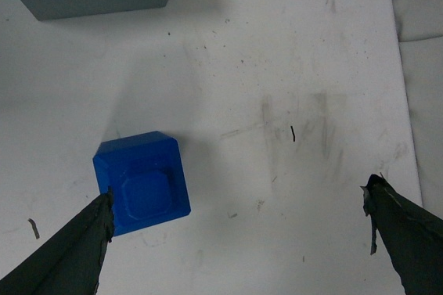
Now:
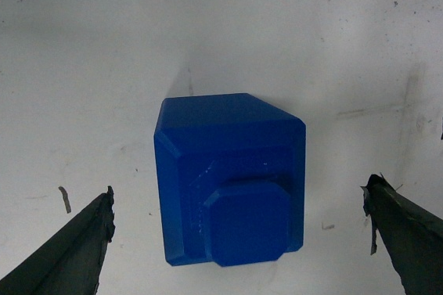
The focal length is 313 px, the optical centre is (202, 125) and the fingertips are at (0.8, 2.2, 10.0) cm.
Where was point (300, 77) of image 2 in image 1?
[191, 115]
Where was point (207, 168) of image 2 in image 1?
[124, 171]
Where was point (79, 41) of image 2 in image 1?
[34, 112]
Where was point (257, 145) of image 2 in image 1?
[150, 154]
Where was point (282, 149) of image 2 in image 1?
[164, 155]
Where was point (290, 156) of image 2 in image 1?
[169, 157]
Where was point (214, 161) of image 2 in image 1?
[127, 167]
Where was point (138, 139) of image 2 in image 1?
[85, 174]
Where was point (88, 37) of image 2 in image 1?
[40, 109]
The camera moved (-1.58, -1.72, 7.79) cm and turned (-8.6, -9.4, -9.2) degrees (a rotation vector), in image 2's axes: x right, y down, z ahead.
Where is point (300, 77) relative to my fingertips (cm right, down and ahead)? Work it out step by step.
Same point in image 1: (191, 115)
Lens distortion: small
With the camera's turn undone = (191, 115) rotated by (8.6, 9.4, 9.2) degrees = (248, 70)
Parallax in x = 248 − 300 = -52 px
Pixels from centre = 248 − 202 = 46 px
Depth = (focal length × move right − pixels from centre × move ahead) ÷ parallax = (313 × (-1.58) − 46 × 7.79) ÷ (-52) = (-494.54 − 358.34) ÷ (-52) = -852.88 ÷ (-52) = 16.4 cm
Right of the camera = (x − centre x) × depth ÷ focal length = (300 − 202) × 16.4 ÷ 313 = 5.1 cm
Down from the camera = (y − centre y) × depth ÷ focal length = (77 − 125) × 16.4 ÷ 313 = -2.5 cm
From the fingertips = (right, down, depth) − fingertips = (5.1, -2.5, 16.4) − (0.8, 2.2, 10.0) = (4.3, -4.7, 6.4) cm
Between the fingers? no
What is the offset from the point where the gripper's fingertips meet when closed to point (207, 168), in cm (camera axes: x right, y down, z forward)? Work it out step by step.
Same point in image 1: (124, 171)
Lens distortion: small
With the camera's turn undone = (124, 171) rotated by (8.6, 9.4, 9.2) degrees = (175, 115)
Parallax in y = 115 − 168 = -53 px
Pixels from centre = 115 − 125 = -10 px
Depth = (focal length × move down − pixels from centre × move ahead) ÷ parallax = (313 × (-1.72) − (-10) × 7.79) ÷ (-53) = (-538.36 − (-77.9)) ÷ (-53) = -460.46 ÷ (-53) = 8.7 cm
Right of the camera = (x − centre x) × depth ÷ focal length = (207 − 202) × 8.7 ÷ 313 = 0.1 cm
Down from the camera = (y − centre y) × depth ÷ focal length = (168 − 125) × 8.7 ÷ 313 = 1.2 cm
From the fingertips = (right, down, depth) − fingertips = (0.1, 1.2, 8.7) − (0.8, 2.2, 10.0) = (-0.7, -1.0, -1.3) cm
Between the fingers? maybe
